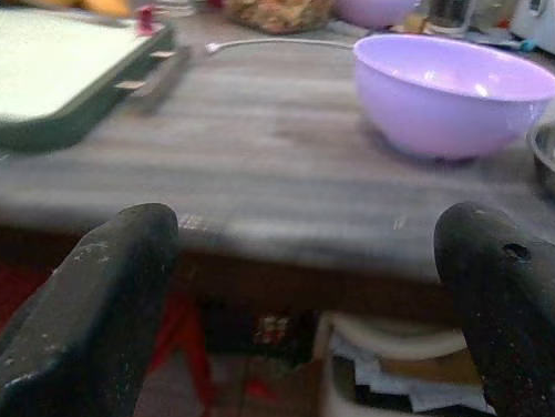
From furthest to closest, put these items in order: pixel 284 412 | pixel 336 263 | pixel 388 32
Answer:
pixel 284 412 → pixel 388 32 → pixel 336 263

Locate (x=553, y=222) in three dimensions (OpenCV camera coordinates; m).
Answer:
(0.166, 0.008, 0.267)

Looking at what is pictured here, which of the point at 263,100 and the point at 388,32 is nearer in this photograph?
the point at 263,100

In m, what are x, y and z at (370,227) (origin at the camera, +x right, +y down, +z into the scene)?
(0.051, 0.010, 0.246)

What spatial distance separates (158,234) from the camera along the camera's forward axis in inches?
3.51

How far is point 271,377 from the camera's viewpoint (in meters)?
0.95

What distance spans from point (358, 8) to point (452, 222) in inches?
24.18

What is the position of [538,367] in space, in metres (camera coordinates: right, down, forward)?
(0.038, 0.023, 0.064)

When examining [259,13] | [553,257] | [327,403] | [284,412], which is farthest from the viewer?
[284,412]

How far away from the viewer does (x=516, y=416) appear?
7.1 cm

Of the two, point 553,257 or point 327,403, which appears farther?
point 327,403

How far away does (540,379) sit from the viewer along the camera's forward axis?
0.211 ft

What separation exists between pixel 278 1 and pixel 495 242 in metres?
0.54

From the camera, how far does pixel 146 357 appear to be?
0.08 metres

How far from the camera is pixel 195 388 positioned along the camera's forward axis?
829 millimetres

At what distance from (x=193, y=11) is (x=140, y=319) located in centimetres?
62.8

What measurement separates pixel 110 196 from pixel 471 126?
0.21 metres

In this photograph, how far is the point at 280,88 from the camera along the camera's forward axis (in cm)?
40.9

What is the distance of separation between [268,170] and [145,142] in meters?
0.09

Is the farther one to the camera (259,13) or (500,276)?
(259,13)

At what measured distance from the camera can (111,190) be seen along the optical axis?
0.828 ft

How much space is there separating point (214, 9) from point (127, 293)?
669 mm

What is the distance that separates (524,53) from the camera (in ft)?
2.05
